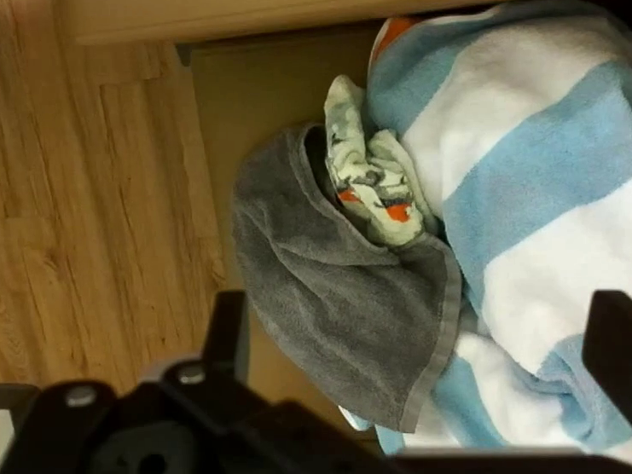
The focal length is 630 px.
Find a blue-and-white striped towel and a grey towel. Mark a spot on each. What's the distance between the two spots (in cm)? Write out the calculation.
Blue-and-white striped towel: at (507, 93), depth ≈ 58.3 cm
Grey towel: at (356, 300), depth ≈ 67.8 cm
Gap in the image plane ≈ 24.1 cm
Depth gap = 67.8 - 58.3 = 9.5 cm
Distance = sqrt(gap in the image plane^2 + depth gap^2) = sqrt(24.1^2 + 9.5^2) = 25.9 cm
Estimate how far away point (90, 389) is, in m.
0.110
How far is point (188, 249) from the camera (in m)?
1.405
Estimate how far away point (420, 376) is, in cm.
64.9
